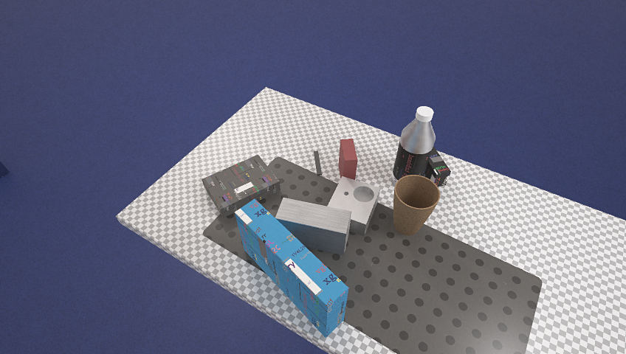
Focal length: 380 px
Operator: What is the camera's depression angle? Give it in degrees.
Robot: 48 degrees.
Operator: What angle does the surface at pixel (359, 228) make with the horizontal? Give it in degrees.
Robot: 90 degrees.
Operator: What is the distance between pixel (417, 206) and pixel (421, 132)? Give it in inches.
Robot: 5.8 inches.
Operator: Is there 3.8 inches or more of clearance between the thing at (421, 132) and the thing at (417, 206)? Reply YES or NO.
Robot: NO.
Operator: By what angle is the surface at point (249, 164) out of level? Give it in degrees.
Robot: 0 degrees.
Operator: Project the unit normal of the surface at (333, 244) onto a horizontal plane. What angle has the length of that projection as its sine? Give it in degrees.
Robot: 90 degrees.
